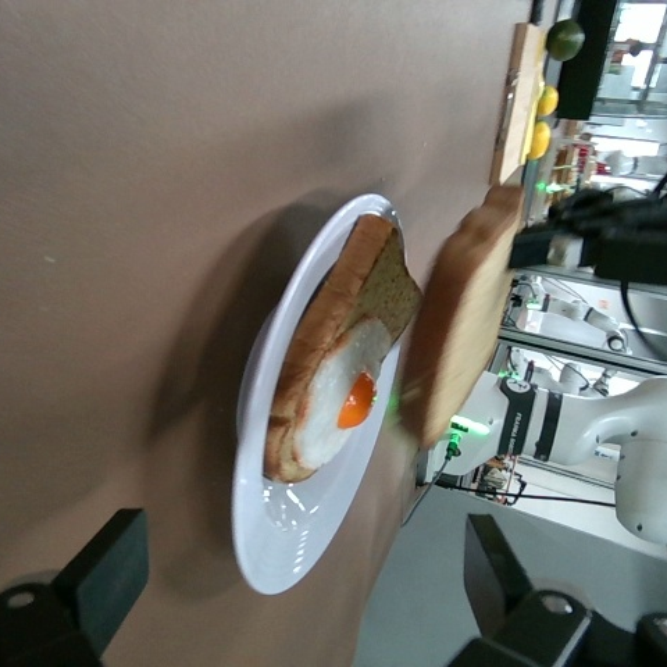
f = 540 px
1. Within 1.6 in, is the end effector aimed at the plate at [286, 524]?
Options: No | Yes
No
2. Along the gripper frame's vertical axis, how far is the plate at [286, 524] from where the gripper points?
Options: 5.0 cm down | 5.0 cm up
5.0 cm down
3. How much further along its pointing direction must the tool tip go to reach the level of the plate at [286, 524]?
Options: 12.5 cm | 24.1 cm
12.5 cm
